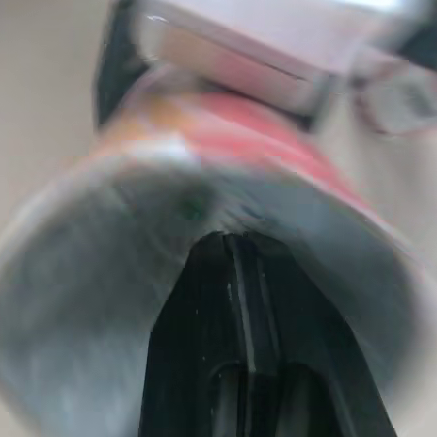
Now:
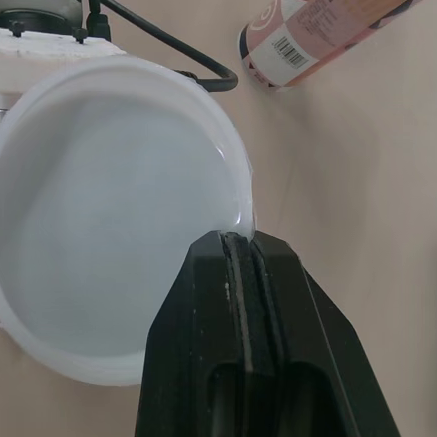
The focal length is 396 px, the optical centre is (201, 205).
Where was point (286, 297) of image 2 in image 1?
on the gripper
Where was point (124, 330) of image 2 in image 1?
out of view
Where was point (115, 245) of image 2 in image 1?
out of view
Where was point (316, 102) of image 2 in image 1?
[430, 158]
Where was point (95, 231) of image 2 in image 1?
out of view
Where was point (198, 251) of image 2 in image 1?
on the gripper
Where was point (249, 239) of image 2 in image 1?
on the gripper
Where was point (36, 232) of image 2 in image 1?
out of view
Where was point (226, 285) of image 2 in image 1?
on the gripper
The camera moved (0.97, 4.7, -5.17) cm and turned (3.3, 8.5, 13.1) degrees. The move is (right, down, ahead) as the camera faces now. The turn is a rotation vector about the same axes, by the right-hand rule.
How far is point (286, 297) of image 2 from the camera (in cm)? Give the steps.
Same point in image 1: it moves with the camera, so can't triangulate
Depth by eye ≈ 6.6 cm
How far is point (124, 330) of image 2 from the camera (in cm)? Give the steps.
Same point in image 1: out of view, so can't triangulate
Depth by eye ≈ 10.0 cm
